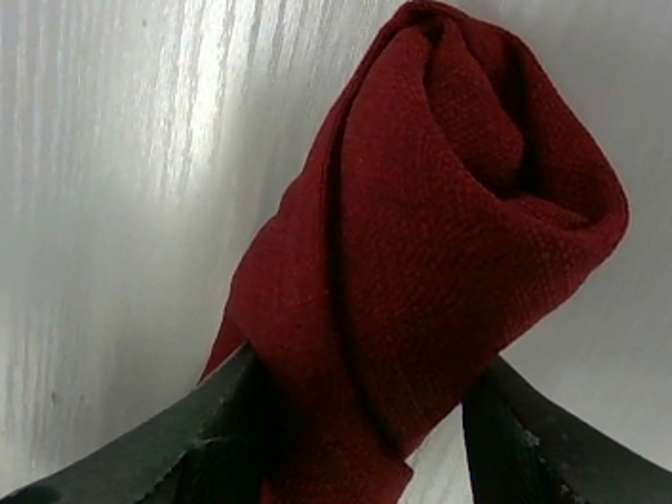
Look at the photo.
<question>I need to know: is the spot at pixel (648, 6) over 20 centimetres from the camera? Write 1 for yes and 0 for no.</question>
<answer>0</answer>
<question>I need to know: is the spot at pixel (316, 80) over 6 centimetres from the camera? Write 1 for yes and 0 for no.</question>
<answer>1</answer>
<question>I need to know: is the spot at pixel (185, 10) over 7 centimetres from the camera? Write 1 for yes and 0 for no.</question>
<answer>1</answer>
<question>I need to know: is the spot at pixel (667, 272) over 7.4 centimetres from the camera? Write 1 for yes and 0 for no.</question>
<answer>1</answer>
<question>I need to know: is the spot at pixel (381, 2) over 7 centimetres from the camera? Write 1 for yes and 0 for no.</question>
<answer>1</answer>
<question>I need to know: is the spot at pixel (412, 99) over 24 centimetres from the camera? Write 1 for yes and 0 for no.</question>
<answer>0</answer>
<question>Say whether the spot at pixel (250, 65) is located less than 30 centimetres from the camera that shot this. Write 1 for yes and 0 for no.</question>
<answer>1</answer>
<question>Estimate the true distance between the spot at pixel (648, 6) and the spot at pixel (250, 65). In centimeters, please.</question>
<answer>7.3</answer>
